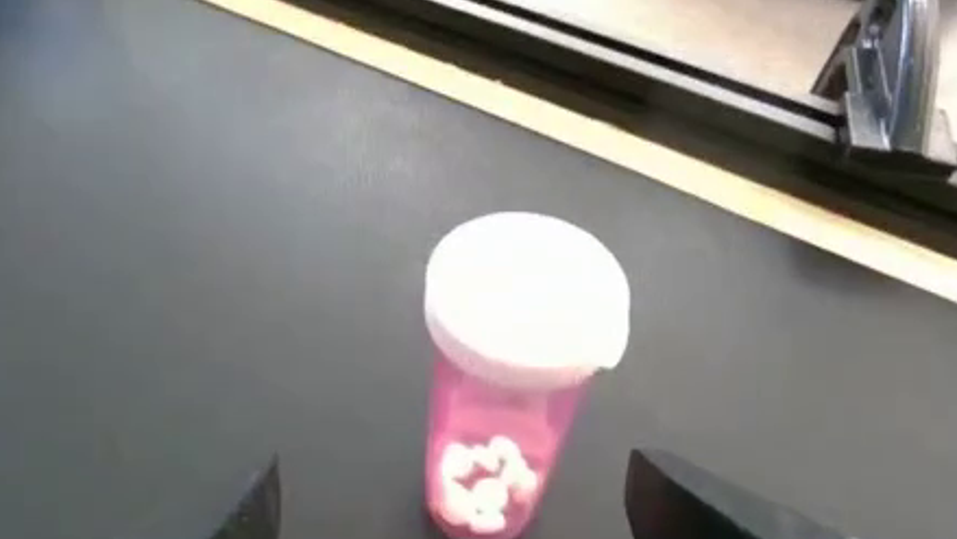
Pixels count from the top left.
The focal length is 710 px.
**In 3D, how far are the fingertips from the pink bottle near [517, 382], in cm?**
Roughly 2.6 centimeters.

